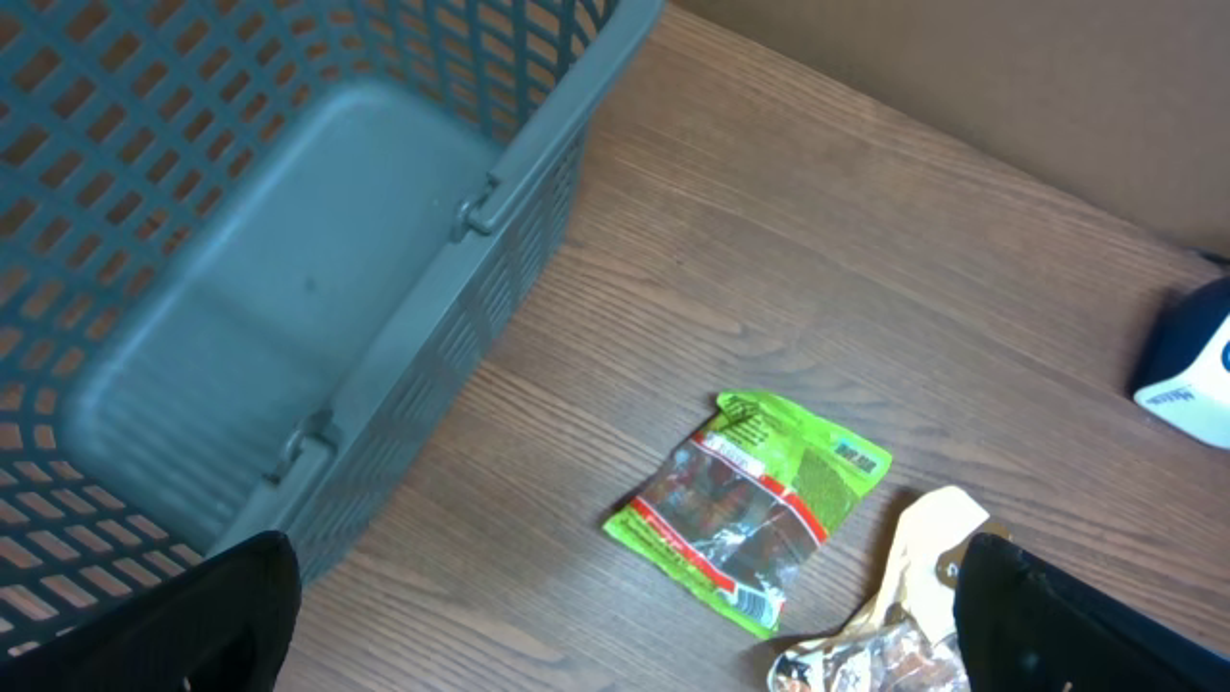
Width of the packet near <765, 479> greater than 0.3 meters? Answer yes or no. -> no
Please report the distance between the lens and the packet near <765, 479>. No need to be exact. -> 0.44 meters from the camera.
